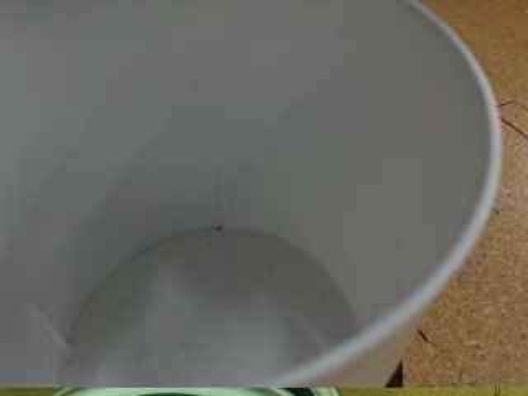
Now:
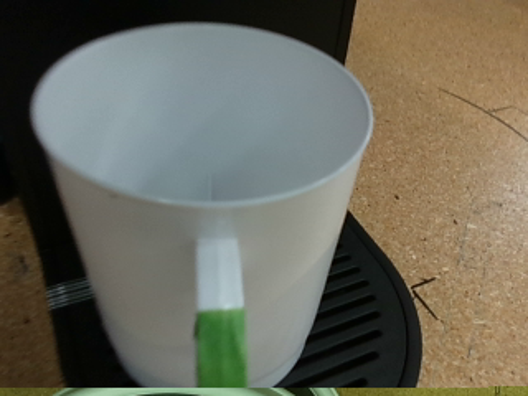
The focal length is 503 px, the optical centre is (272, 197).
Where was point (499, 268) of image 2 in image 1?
[494, 281]
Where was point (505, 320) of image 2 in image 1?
[499, 340]
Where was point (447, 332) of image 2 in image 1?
[438, 355]
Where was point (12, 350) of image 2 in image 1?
out of view
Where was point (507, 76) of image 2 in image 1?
[509, 68]
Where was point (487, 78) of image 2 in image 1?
[487, 72]
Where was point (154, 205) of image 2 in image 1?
moved
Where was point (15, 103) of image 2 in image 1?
out of view
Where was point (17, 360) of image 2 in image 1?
out of view
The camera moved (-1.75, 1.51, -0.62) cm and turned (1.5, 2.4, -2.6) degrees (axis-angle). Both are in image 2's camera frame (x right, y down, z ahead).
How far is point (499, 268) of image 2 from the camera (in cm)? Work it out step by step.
In image 1: (494, 281)
Lens distortion: small
Without the rotation = (494, 281) rotated by (-1.5, -2.4, 2.6) degrees = (466, 302)
Disparity in y = 302 - 268 = 34 px
Pixels from centre = 302 - 197 = 105 px
Depth = (focal length * move down - pixels from centre * move ahead) / disparity = (503 * 1.51 - 105 * (-0.62)) / 34 = (759.53 - (-65.1)) / 34 = 824.63 / 34 = 24.3 cm
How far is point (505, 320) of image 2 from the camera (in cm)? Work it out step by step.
In image 1: (499, 340)
Lens distortion: small
Without the rotation = (499, 340) rotated by (-1.5, -2.4, 2.6) degrees = (469, 361)
Disparity in y = 361 - 320 = 41 px
Pixels from centre = 361 - 197 = 164 px
Depth = (focal length * move down - pixels from centre * move ahead) / disparity = (503 * 1.51 - 164 * (-0.62)) / 41 = (759.53 - (-101.68)) / 41 = 861.21 / 41 = 21.0 cm
